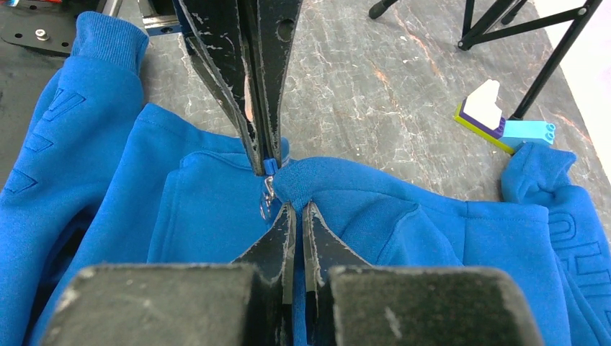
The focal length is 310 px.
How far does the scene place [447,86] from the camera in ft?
1.491

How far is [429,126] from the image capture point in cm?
41.4

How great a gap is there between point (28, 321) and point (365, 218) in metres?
0.226

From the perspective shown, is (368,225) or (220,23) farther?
(368,225)

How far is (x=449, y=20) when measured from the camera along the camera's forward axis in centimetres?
52.3

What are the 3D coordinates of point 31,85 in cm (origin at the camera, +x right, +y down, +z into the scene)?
(-26.0, -8.5, 29.5)

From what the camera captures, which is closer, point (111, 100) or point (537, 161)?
point (111, 100)

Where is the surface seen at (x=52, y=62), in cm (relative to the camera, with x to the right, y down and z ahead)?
(-25.2, -11.2, 31.0)

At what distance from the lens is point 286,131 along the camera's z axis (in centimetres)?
35.4

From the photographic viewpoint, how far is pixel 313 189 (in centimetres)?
14.7

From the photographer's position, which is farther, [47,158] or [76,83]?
[76,83]

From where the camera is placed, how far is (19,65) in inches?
11.76

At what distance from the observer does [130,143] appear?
262 millimetres

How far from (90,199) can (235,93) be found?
17.0 centimetres

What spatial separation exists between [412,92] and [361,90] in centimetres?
7.9

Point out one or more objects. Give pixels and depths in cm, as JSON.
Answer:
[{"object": "ribbed hem", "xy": [302, 176], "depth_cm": 14.0}]

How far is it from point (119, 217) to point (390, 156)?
289 millimetres

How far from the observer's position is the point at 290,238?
98 mm
